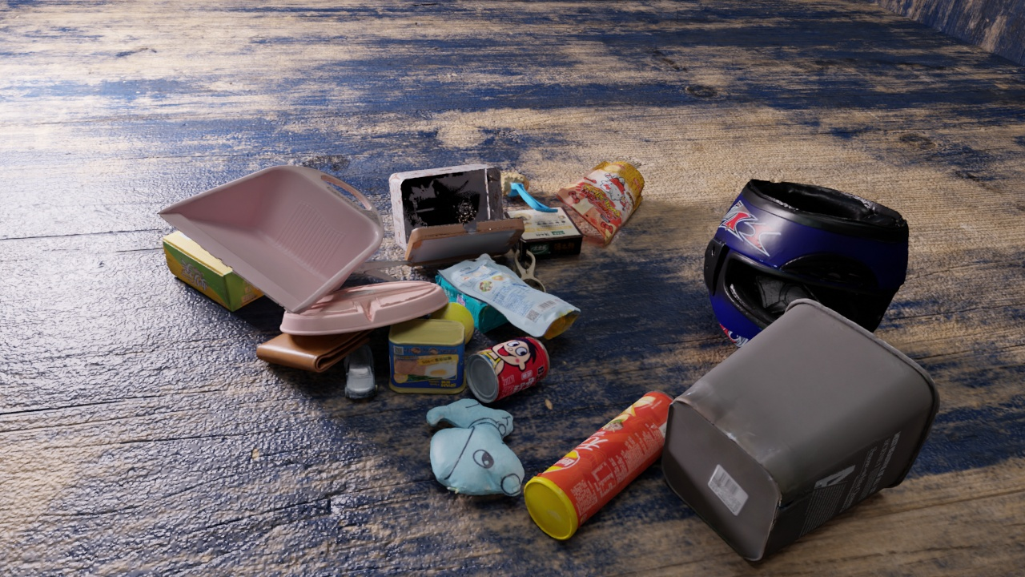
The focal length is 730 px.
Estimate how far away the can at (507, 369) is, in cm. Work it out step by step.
Endpoints: (467, 384), (547, 352)
Actual size ≈ 11.2 cm
Size in pixels = √((547 − 467)² + (384 − 352)²) = 86 px
Depth = focal length × actual size / size in pixels = 730 × 11.2 / 86 = 95.1 cm
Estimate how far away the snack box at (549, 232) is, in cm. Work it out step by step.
Endpoints: (507, 212), (580, 252)
Actual size ≈ 14.1 cm
Size in pixels = √((580 − 507)² + (252 − 212)²) = 83 px
Depth = focal length × actual size / size in pixels = 730 × 14.1 / 83 = 124.0 cm
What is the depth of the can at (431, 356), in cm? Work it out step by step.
Endpoints: (388, 356), (464, 356)
Actual size ≈ 9.8 cm
Size in pixels = 464 − 388 = 76 px
Depth = focal length × actual size / size in pixels = 730 × 9.8 / 76 = 94.1 cm
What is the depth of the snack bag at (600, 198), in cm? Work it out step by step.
Endpoints: (633, 165), (581, 217)
Actual size ≈ 13.4 cm
Size in pixels = √((633 − 581)² + (217 − 165)²) = 74 px
Depth = focal length × actual size / size in pixels = 730 × 13.4 / 74 = 132.2 cm
